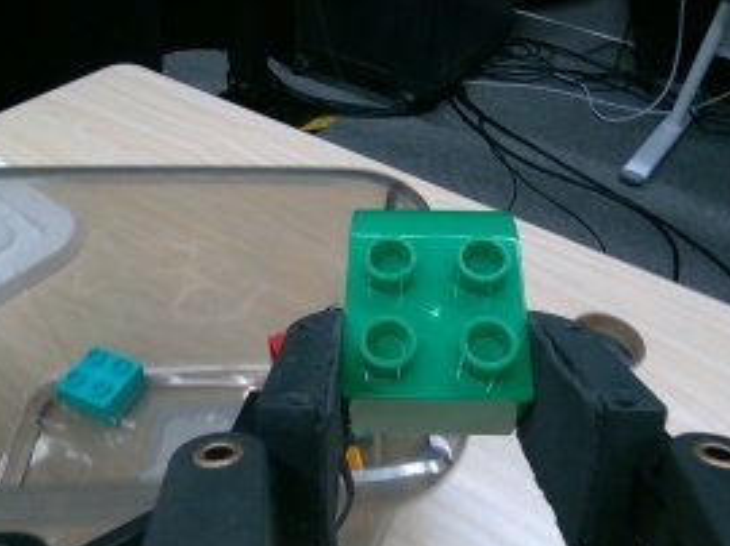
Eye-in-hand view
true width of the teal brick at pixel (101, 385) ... 38 mm
